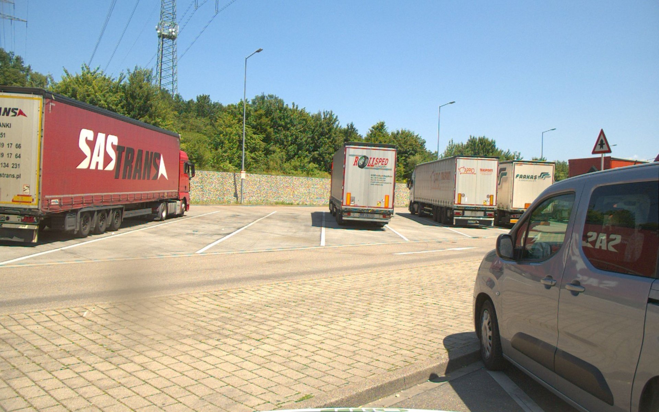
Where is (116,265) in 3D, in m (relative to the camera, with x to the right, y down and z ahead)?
(-4.86, 1.33, 12.32)

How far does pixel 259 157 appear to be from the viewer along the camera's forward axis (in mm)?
52850

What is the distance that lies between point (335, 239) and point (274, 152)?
125 feet

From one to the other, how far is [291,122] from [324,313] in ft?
169

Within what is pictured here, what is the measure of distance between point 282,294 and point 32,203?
993 centimetres

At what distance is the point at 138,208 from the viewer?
23760 mm

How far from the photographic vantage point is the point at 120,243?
653 inches

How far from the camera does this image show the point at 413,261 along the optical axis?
45.7 feet

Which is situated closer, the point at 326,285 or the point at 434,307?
the point at 434,307

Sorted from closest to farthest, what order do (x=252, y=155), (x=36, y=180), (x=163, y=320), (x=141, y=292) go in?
(x=163, y=320)
(x=141, y=292)
(x=36, y=180)
(x=252, y=155)

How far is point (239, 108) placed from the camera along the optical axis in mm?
54557

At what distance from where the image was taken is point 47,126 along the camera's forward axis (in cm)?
1475

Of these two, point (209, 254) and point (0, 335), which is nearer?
point (0, 335)

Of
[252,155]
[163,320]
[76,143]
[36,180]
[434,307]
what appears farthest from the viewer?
[252,155]

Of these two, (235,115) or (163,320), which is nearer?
(163,320)

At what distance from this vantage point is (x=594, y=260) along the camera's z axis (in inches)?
137

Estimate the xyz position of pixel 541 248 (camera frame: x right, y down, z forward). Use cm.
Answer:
(168, 35, 452)

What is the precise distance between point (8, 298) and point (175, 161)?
64.6ft

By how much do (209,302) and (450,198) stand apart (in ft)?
88.4

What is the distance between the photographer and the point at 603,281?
3376 millimetres

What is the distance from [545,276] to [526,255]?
1.40ft

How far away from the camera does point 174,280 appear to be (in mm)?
9975

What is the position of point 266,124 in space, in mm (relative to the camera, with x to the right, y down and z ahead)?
(-6940, -7524, 56119)
